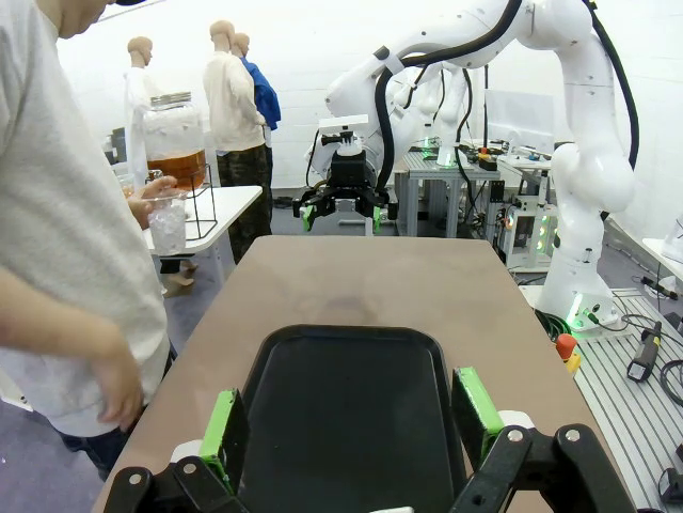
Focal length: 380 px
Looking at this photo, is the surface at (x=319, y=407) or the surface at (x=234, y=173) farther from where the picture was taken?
the surface at (x=234, y=173)
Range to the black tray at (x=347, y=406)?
approximately 0.468 metres
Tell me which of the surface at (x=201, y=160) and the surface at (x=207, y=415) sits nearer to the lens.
the surface at (x=207, y=415)
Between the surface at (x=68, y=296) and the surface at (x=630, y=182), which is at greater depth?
the surface at (x=630, y=182)
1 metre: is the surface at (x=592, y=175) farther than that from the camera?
no
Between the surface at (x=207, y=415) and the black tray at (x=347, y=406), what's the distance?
approximately 0.179 metres
